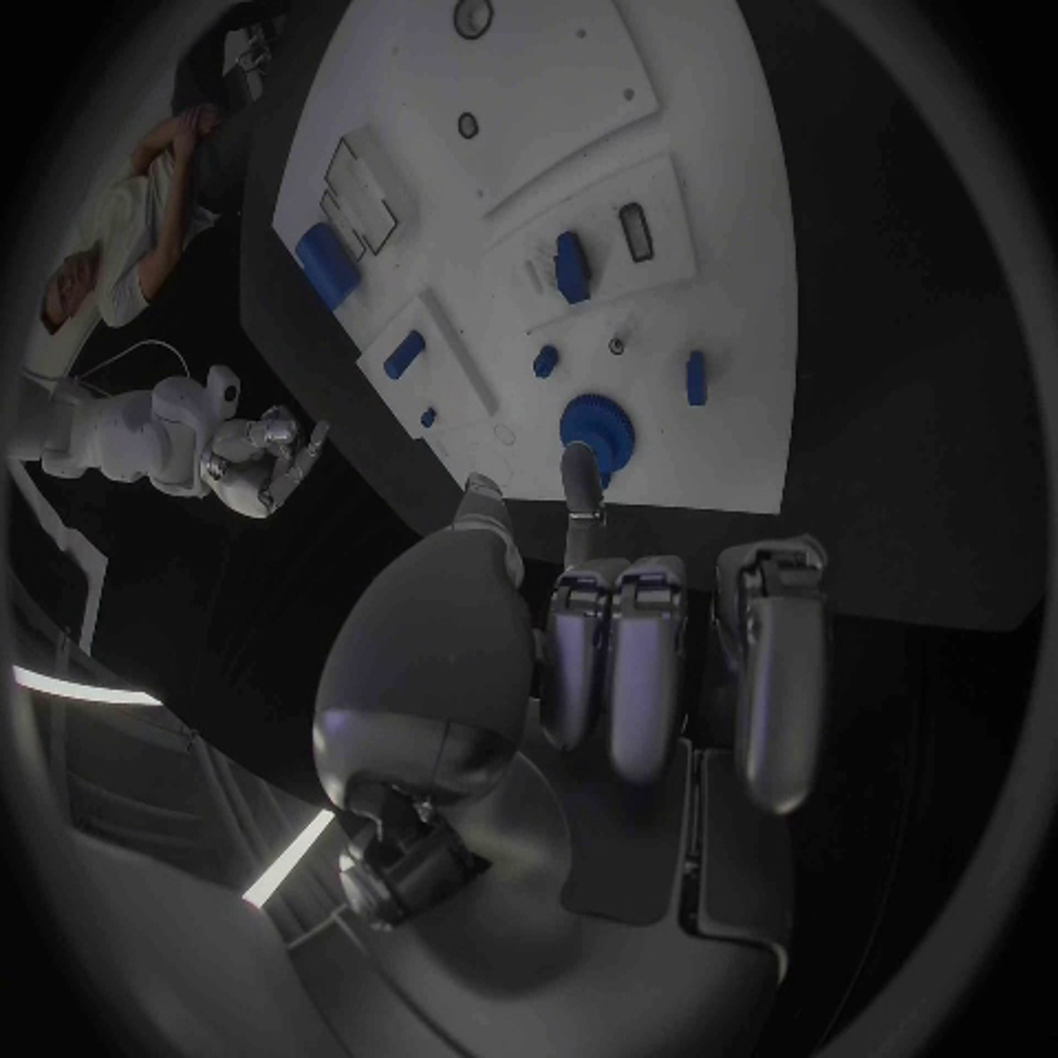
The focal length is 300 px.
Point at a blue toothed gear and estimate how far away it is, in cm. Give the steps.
Position in the image: (596, 419)
Opposite edges: (571, 402), (627, 461)
Span in pixels = √((627 − 571)² + (461 − 402)²) = 81 px
Actual span ≈ 5.6 cm
Depth = focal length × actual span / span in pixels = 300 × 5.6 / 81 = 20.7 cm
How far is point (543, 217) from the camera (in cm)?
12.6
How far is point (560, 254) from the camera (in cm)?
12.7
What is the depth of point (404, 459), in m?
0.438
